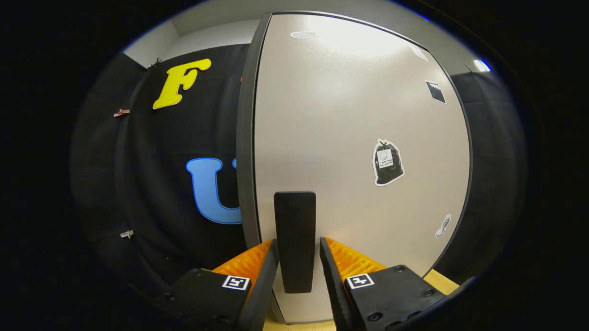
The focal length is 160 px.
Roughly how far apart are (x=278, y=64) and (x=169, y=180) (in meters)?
0.62

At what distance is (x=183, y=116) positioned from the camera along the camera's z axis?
498 millimetres

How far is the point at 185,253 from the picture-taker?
0.49 meters

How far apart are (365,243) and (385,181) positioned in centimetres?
9.3

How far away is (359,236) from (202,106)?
68.3 centimetres

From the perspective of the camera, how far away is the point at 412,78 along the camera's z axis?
157 mm

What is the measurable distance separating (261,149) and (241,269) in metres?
0.12

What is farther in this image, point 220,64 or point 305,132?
point 220,64

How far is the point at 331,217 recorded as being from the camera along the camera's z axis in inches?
6.12

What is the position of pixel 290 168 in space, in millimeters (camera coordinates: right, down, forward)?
(-4, 3, 152)

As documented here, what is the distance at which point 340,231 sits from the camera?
0.16 meters

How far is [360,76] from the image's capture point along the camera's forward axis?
15.3cm

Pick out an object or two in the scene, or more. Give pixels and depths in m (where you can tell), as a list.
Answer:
- shoe cabinet door [352, 103]: 0.153 m
- black upright bar handle [295, 214]

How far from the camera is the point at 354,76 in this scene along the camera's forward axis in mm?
153

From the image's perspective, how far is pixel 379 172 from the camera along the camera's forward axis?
0.513 ft

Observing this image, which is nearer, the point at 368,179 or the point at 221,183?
the point at 368,179

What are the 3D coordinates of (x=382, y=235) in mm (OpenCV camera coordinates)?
(112, 103, 160)
